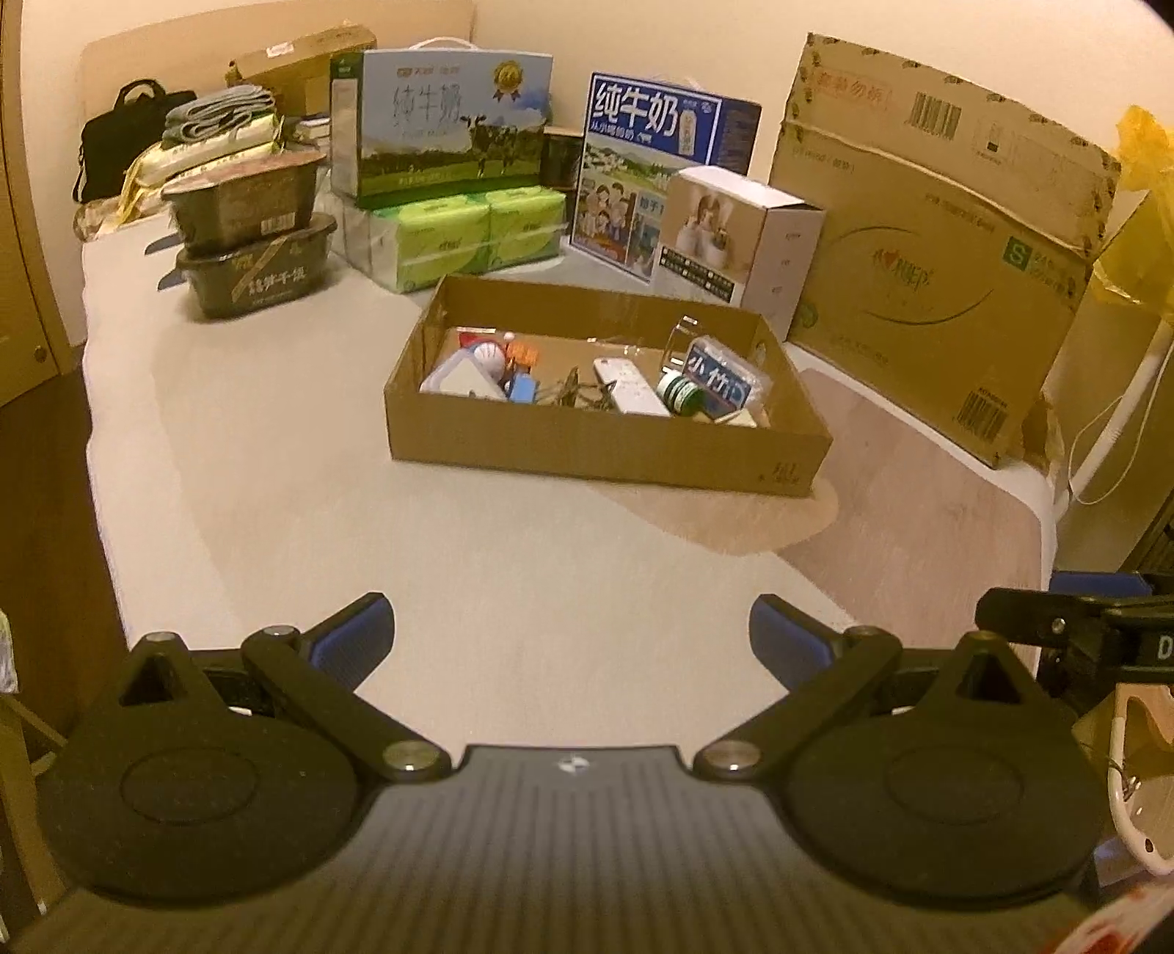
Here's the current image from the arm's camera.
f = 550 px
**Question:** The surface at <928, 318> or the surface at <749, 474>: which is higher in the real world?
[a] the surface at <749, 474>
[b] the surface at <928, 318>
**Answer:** [b]

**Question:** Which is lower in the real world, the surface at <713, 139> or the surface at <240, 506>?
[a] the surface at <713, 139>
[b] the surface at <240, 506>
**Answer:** [b]

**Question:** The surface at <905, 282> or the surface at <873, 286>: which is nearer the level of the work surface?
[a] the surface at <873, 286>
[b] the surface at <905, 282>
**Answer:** [a]

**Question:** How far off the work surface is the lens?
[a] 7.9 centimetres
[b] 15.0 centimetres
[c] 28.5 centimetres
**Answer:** [c]

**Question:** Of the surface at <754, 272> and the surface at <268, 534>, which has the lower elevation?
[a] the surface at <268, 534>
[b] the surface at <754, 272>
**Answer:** [a]

